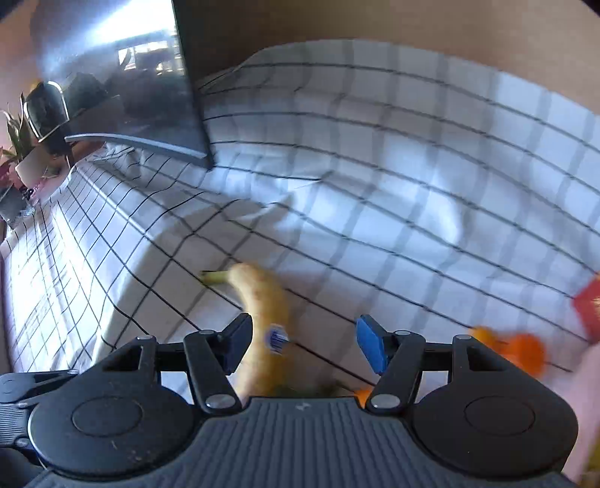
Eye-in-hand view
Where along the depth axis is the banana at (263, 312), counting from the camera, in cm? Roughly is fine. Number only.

22

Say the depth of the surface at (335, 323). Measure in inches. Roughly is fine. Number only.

9

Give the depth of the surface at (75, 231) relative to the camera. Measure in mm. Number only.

352

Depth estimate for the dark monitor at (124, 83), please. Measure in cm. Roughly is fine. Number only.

23

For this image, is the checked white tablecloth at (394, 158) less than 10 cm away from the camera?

No

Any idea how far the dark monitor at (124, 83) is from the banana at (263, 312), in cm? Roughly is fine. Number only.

29

